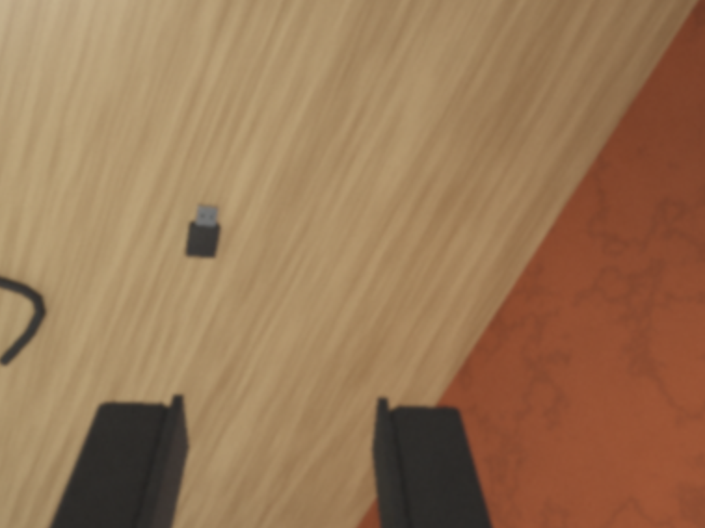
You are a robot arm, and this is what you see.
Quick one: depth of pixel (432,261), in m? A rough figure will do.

0.43 m

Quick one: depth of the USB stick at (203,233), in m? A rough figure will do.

0.36 m

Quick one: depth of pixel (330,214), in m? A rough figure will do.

0.39 m

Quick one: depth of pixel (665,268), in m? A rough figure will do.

0.50 m

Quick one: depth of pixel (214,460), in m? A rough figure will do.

0.47 m

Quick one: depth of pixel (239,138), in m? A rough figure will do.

0.34 m

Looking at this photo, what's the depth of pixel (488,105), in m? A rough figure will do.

0.38 m

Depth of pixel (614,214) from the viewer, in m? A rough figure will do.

0.56 m

